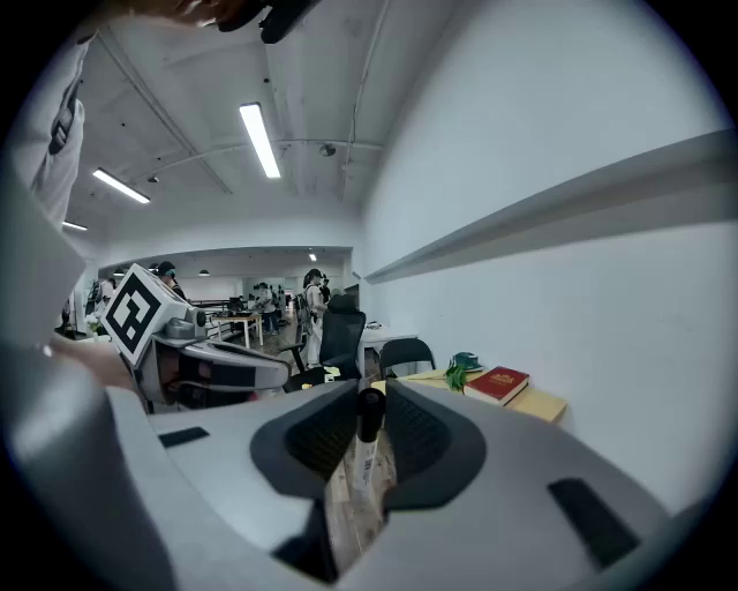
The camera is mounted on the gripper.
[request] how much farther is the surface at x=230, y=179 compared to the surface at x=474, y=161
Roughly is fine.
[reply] Depth difference is 1.9 m.
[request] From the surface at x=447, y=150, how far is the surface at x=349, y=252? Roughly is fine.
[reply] Approximately 3.7 m.
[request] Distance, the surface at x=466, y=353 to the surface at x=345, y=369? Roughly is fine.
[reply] Looks like 0.8 m.
